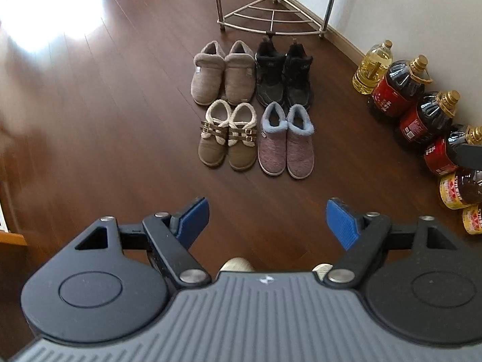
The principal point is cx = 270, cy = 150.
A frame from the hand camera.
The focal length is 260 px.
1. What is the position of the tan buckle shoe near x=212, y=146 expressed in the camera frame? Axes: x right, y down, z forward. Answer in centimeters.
(-19.4, 0.6, 87.4)
